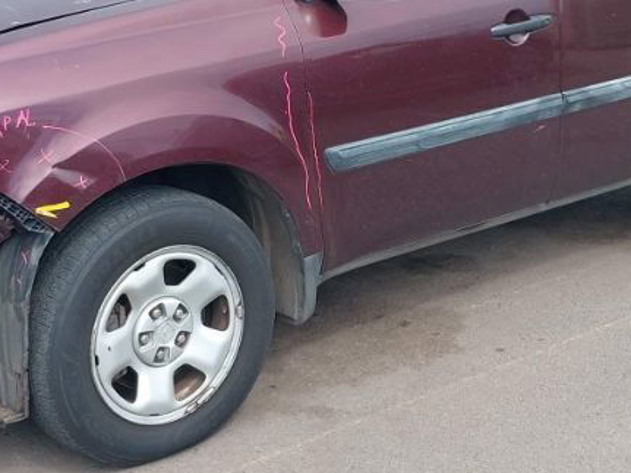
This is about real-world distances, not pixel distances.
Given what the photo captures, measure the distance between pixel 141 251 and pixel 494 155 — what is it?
1472mm

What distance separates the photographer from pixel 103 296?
138 inches

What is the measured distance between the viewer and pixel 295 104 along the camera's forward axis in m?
3.84

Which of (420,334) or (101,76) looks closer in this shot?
(101,76)

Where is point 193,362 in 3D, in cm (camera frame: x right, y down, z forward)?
(-36, 37, 379)

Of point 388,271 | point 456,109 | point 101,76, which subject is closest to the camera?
point 101,76

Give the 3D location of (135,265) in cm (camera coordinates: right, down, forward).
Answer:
(-50, 8, 356)

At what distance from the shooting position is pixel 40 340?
3454 millimetres

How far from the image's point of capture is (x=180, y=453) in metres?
3.83

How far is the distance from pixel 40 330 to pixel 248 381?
2.46ft

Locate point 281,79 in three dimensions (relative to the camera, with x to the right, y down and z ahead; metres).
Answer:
(-0.10, -0.47, 3.80)

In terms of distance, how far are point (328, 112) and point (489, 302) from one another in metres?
1.37

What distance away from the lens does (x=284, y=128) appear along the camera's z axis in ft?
12.6

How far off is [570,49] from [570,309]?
1.00 metres

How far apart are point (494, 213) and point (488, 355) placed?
51cm

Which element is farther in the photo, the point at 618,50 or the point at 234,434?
the point at 618,50

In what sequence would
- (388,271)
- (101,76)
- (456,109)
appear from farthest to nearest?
(388,271), (456,109), (101,76)

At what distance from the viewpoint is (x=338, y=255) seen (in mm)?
4148

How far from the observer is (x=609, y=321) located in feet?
15.6

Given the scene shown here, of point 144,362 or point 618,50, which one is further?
point 618,50

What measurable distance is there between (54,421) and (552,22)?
2.21 metres

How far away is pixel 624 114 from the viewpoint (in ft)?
15.9

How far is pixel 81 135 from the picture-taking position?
3.40 metres
